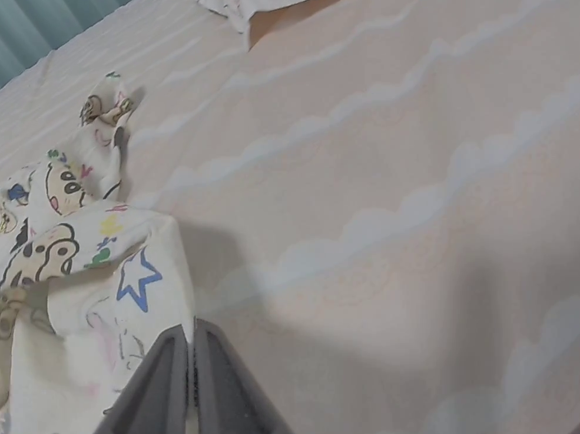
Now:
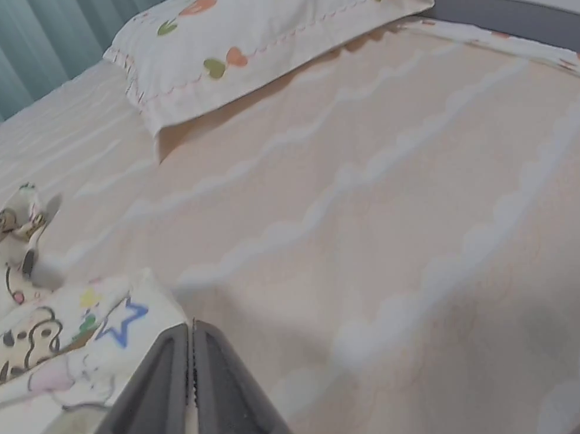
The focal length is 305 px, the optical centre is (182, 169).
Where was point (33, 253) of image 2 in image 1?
[124, 131]
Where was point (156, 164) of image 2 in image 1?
[245, 50]
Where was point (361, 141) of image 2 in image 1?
[446, 27]
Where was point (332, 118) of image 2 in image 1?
[416, 10]
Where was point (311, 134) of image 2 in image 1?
[398, 21]
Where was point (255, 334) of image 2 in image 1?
[377, 162]
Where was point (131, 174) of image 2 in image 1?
[220, 60]
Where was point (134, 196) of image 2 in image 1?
[228, 75]
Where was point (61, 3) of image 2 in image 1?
out of view
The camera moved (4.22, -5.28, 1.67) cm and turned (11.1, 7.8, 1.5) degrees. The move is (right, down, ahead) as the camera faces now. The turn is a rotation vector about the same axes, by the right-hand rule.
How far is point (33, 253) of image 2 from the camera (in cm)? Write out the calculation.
Match in image 1: (124, 131)
Lens distortion: too large to triangulate
Depth by eye ≈ 24.0 cm
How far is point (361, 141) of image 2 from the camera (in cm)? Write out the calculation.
Match in image 1: (446, 27)
Lens distortion: too large to triangulate
Depth by eye ≈ 19.2 cm
